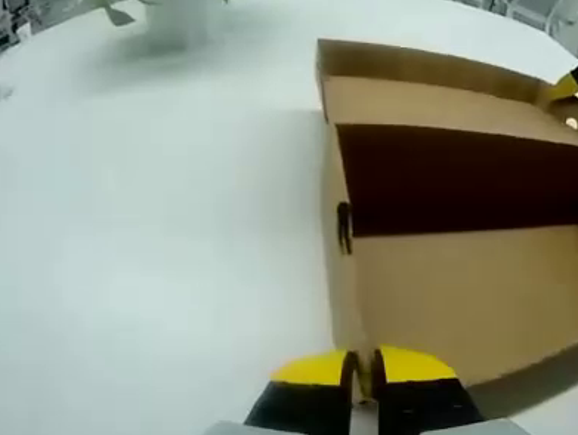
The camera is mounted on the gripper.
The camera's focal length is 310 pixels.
Question: is the surface at (312,304) nearer to camera compared to the surface at (529,61)
Answer: Yes

Question: is the surface at (504,2) nearer to camera compared to the surface at (226,304)
Answer: No

Question: is the surface at (491,255) nearer to camera compared to the surface at (181,400)
Answer: No

Question: Depth to the surface at (201,237), please. Spell it out.
Answer: Twenty-four centimetres

Question: How much is the distance from the surface at (529,61) to the surface at (491,255)? Spell it out.
Answer: Sixty-four centimetres

Question: How far apart, point to point, are the surface at (181,400) and the surface at (201,237)? Spell it out.
Answer: Twelve centimetres

